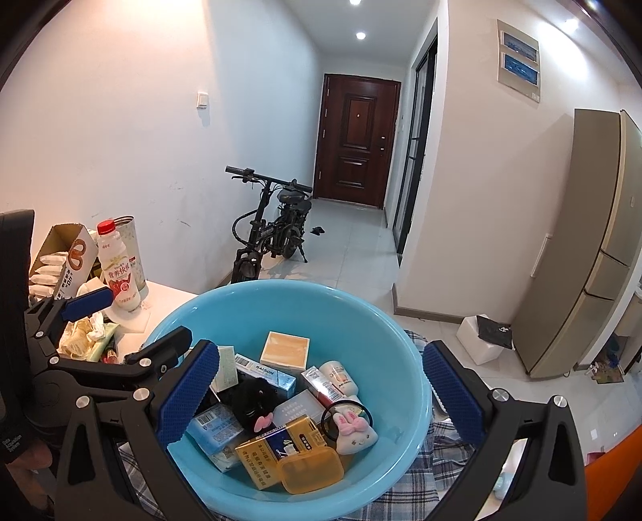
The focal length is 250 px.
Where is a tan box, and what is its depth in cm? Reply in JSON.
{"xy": [284, 350], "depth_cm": 30.6}
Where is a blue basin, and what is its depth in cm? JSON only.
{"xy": [373, 321], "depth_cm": 30.2}
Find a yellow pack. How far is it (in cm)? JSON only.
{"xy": [276, 445], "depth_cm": 19.3}
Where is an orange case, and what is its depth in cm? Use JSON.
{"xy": [310, 469], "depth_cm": 17.4}
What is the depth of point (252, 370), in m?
0.276
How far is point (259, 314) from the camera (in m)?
0.339
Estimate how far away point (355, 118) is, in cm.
323.2
